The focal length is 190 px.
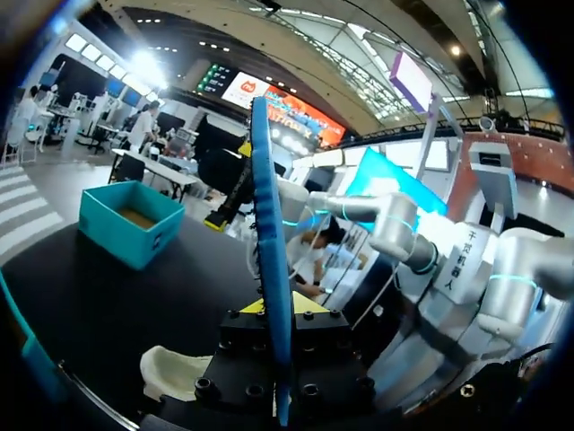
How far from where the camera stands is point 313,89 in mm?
4928

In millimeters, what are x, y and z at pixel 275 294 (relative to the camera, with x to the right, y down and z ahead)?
(-3, 25, 61)

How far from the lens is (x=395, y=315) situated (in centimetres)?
162.0

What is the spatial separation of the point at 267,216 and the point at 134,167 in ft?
7.255

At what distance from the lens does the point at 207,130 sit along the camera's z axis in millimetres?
5943

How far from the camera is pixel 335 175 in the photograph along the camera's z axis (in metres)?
5.930

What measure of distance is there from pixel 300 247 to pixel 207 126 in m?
6.511

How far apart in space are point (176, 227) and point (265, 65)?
252.34 inches

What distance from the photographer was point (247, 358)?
0.061 meters

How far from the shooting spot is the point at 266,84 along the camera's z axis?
5528 millimetres

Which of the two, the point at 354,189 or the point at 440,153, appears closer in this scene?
the point at 354,189

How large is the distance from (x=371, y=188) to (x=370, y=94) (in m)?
4.541

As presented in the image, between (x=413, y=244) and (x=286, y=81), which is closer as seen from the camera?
(x=413, y=244)

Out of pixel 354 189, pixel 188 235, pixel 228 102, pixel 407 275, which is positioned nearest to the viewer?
pixel 407 275

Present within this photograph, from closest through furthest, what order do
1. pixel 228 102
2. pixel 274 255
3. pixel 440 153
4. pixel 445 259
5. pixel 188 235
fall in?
pixel 274 255
pixel 445 259
pixel 188 235
pixel 440 153
pixel 228 102

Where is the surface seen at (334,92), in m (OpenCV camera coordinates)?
(1.511, -3.855, 4.689)

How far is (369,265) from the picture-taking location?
195.1 cm

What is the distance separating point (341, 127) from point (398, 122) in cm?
235.4

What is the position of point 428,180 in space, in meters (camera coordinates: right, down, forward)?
(2.283, -0.638, 2.352)

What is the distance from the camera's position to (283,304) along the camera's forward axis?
61 mm

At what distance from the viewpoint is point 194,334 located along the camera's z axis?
1.170 feet

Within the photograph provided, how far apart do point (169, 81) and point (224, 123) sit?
10.515ft
